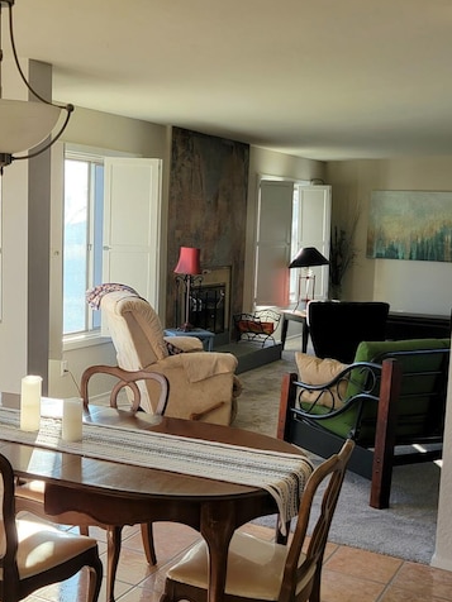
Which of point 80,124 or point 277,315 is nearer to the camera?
point 80,124

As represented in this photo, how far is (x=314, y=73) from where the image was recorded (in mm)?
4999

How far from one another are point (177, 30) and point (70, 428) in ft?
6.96

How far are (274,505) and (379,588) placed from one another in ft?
4.03

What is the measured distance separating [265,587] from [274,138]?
21.7ft

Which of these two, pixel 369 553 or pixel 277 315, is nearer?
pixel 369 553

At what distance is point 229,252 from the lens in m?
8.82

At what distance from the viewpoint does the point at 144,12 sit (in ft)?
11.9

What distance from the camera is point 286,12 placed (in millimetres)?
3604

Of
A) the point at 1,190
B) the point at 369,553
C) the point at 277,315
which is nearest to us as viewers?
the point at 369,553

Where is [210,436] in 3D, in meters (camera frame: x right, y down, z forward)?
(-0.06, 0.51, 2.97)

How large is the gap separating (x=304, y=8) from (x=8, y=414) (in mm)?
2106

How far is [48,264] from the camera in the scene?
4814mm

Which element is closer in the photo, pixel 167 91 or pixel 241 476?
pixel 241 476

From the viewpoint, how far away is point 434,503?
177 inches

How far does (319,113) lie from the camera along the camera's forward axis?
261 inches

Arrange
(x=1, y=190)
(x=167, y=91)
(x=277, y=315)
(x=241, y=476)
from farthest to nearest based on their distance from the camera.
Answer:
(x=277, y=315), (x=167, y=91), (x=1, y=190), (x=241, y=476)

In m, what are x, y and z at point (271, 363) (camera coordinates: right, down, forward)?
(0.50, 0.70, 8.98)

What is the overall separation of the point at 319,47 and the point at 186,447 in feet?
7.92

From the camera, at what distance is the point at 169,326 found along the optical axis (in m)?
7.76

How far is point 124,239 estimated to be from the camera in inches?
277

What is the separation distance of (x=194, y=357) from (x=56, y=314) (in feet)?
4.70

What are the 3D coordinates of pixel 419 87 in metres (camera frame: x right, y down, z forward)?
(1.25, -1.37, 5.43)
